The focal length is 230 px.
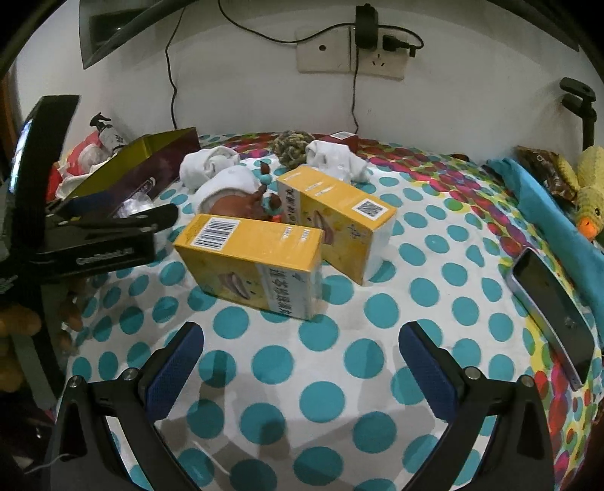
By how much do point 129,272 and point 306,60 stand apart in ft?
1.26

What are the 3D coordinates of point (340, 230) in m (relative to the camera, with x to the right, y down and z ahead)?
(0.024, -0.016, 0.141)

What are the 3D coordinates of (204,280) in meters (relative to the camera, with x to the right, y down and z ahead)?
(-0.065, 0.016, 0.145)

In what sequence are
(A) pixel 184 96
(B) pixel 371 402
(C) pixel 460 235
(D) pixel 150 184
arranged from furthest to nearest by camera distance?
(A) pixel 184 96 → (D) pixel 150 184 → (C) pixel 460 235 → (B) pixel 371 402

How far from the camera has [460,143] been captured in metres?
0.29

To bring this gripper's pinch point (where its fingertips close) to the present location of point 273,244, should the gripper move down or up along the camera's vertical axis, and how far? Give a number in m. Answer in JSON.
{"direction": "up", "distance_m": 0.043}

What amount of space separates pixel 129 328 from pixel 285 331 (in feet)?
0.41

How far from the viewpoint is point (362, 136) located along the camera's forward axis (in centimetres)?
35.4

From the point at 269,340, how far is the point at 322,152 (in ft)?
0.59

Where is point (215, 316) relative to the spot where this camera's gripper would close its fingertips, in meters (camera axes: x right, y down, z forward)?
(-0.059, 0.004, 0.017)

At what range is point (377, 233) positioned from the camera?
4.96 inches

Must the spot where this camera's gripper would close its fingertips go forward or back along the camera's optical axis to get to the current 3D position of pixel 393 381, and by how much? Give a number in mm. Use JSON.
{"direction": "back", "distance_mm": 19}

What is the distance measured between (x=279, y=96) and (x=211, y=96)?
0.15m

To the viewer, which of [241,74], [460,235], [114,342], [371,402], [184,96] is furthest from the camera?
[184,96]

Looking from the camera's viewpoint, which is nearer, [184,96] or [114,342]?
[114,342]

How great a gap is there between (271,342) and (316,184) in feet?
0.35

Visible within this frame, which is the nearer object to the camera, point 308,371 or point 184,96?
point 308,371

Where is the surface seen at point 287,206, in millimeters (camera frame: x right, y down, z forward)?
(-10, -37, 170)

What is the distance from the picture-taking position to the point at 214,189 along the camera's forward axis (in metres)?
0.18

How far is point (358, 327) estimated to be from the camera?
13.6 centimetres

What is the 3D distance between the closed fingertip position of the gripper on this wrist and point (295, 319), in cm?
1.5

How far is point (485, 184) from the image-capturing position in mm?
253

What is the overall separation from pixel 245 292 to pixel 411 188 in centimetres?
21.4

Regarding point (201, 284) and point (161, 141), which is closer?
point (201, 284)

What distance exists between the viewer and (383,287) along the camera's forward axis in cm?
15.5

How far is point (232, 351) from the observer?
12.9cm

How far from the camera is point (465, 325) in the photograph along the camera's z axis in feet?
0.41
